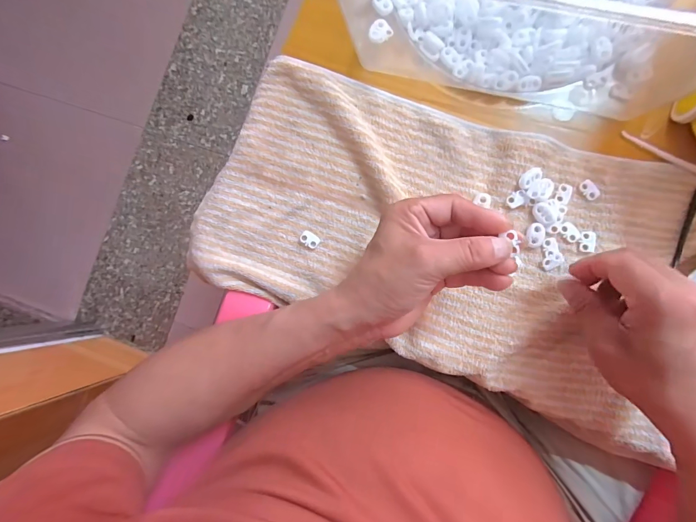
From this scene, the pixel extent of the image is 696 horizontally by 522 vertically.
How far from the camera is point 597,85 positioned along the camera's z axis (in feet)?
1.043

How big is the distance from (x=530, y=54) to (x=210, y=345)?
1.221ft

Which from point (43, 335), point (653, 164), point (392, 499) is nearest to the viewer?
point (392, 499)

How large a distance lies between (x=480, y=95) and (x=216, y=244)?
29.0 centimetres

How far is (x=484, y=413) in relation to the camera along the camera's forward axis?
12.18 inches

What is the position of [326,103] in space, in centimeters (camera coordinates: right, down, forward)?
(-2.1, -15.0, 34.2)

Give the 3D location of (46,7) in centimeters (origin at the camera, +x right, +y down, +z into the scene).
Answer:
(-96.5, -81.2, 115.1)

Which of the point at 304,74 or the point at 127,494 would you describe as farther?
the point at 304,74

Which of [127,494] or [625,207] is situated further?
[625,207]

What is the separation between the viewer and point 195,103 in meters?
0.922

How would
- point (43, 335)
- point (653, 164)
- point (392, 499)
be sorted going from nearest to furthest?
1. point (392, 499)
2. point (653, 164)
3. point (43, 335)

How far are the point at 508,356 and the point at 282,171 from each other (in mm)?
270

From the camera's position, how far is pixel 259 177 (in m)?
0.355

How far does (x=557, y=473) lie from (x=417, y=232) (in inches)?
11.79

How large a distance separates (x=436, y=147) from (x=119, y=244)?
0.869 m

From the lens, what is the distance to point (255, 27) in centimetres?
92.8

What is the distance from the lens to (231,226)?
0.353m

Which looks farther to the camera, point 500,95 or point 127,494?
point 500,95

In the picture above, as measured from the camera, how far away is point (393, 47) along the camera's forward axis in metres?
0.340

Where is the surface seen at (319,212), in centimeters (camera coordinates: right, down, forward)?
(-2.7, -4.6, 34.4)

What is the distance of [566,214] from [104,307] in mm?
990

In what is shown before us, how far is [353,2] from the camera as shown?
0.330 metres

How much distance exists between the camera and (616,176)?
322 mm
